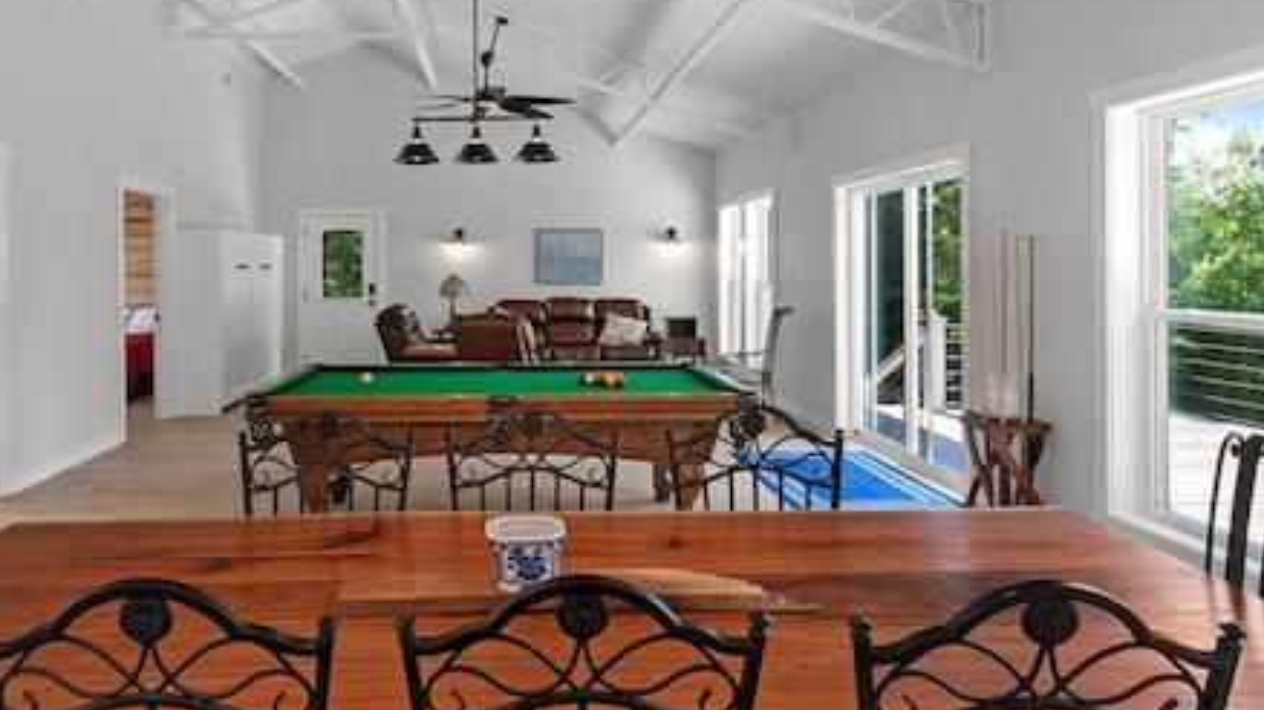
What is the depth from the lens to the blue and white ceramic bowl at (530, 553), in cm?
171.1
